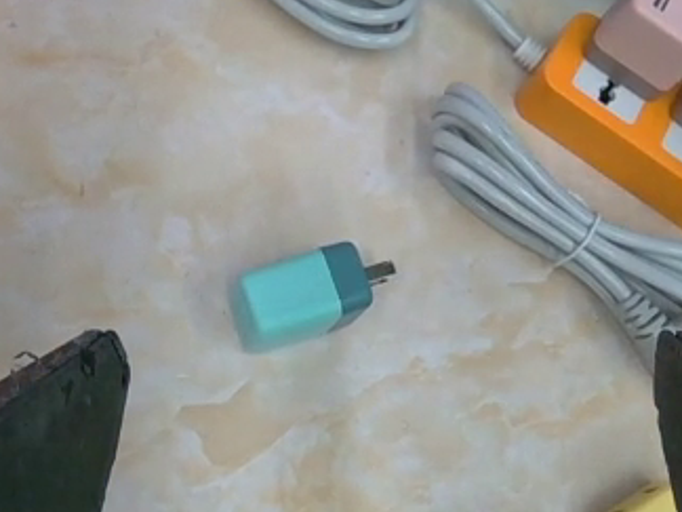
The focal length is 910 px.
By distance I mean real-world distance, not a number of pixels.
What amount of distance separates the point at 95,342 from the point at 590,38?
322mm

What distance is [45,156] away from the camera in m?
0.36

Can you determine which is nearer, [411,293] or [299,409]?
[299,409]

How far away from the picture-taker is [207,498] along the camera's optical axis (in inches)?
13.41

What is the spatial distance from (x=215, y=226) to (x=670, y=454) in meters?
0.26

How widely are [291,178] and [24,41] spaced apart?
0.12 m

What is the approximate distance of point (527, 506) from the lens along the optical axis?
36.8 centimetres

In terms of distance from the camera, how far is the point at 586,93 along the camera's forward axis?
0.40 m

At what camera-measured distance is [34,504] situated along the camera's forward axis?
0.11 meters

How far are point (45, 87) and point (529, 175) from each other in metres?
0.20

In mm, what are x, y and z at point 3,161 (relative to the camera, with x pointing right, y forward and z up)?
(-131, 359, 37)

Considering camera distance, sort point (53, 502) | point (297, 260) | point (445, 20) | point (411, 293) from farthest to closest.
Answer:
point (445, 20)
point (411, 293)
point (297, 260)
point (53, 502)

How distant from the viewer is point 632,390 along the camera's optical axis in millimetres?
395

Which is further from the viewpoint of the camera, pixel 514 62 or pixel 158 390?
pixel 514 62

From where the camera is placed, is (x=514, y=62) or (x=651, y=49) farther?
(x=514, y=62)

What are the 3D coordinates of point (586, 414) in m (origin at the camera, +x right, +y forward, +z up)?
(0.105, 0.386, -0.068)

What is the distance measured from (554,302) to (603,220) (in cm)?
4.2

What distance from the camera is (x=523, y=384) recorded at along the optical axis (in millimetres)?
383

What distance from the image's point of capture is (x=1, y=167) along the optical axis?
35.8 cm

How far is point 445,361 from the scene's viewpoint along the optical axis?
0.38 metres

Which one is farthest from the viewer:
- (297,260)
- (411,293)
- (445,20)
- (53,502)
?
(445,20)

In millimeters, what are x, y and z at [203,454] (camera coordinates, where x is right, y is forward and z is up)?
(-51, 345, -74)

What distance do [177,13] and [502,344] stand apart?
0.20m
